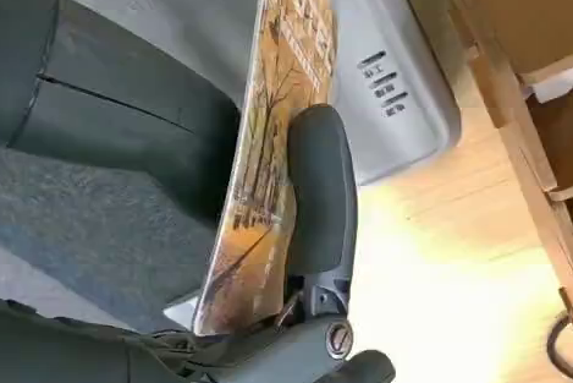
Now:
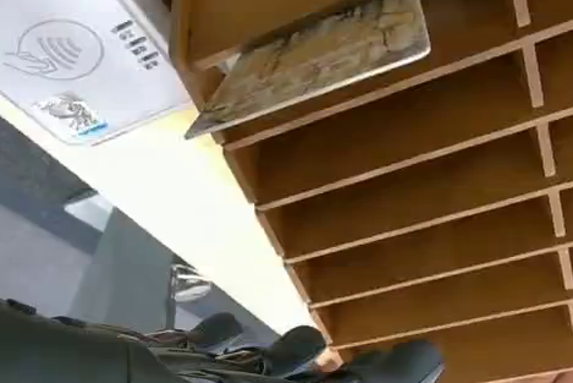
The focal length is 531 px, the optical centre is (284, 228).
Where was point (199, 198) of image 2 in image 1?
[382, 288]
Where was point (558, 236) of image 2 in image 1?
out of view
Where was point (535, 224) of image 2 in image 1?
out of view
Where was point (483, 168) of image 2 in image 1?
out of view
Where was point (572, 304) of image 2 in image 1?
out of view
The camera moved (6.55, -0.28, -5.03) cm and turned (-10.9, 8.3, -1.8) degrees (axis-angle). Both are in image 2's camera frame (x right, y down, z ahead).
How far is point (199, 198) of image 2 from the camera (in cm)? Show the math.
In image 1: (382, 288)
Lens distortion: small
With the camera's turn undone = (382, 288) rotated by (10.9, -8.3, 1.8) degrees = (303, 188)
Shift in x = 303 − 199 = 104 px
Pixels from centre = 303 − 284 = 19 px
Depth = (focal length × move right − pixels from centre × move ahead) ÷ shift = (531 × 6.55 − 19 × (-5.03)) ÷ 104 = (3478.05 − (-95.57)) ÷ 104 = 3573.62 ÷ 104 = 34.4 cm
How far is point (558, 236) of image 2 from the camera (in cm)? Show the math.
In image 1: out of view, so can't triangulate
Depth by eye ≈ 18.6 cm
